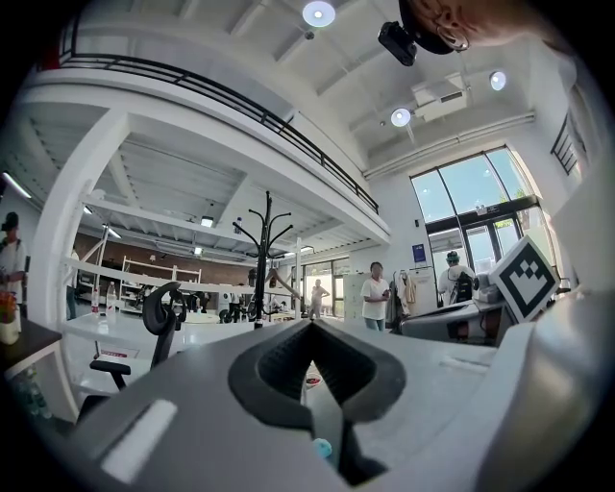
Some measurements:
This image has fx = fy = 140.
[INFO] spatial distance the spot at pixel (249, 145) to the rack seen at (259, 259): 1.2 metres
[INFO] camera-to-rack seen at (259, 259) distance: 0.8 metres
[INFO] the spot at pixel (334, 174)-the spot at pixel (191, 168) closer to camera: The spot at pixel (191, 168)
